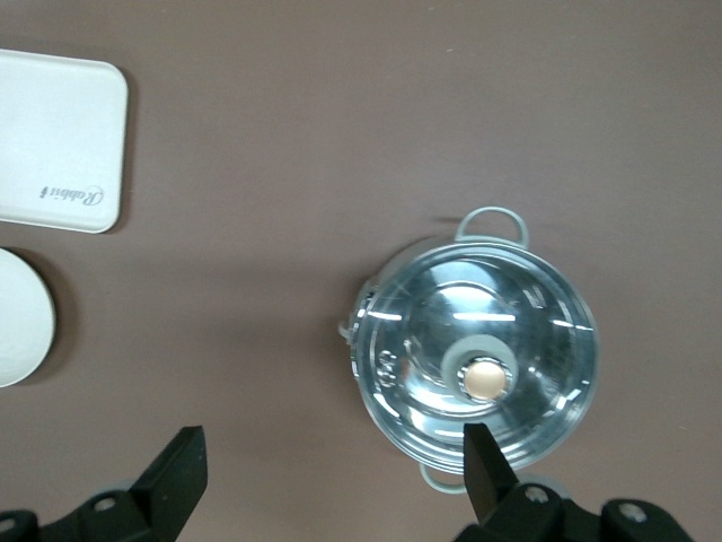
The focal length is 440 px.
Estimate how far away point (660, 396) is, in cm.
56.1
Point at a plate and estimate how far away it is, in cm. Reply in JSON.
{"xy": [26, 302], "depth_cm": 59.7}
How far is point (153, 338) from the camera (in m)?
0.598
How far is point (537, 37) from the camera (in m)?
0.527
